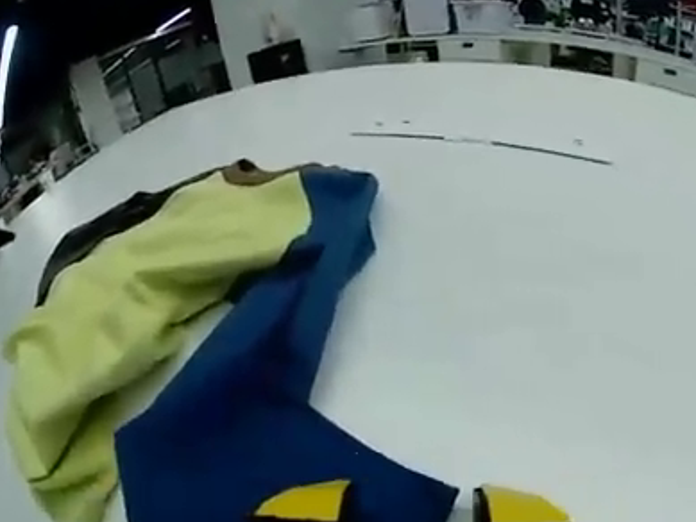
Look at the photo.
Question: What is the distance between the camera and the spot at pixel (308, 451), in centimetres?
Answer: 12.1 cm

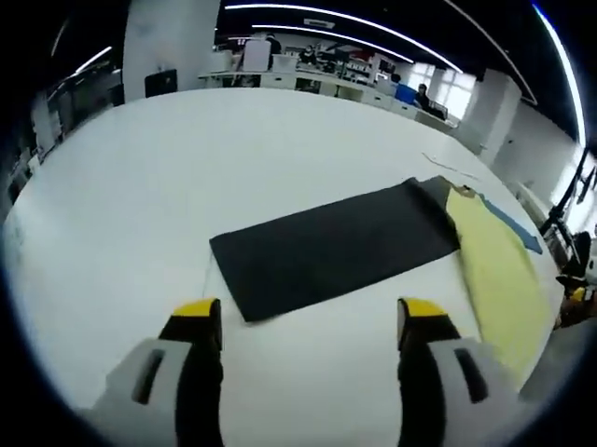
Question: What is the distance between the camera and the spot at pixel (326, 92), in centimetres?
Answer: 391.5 cm

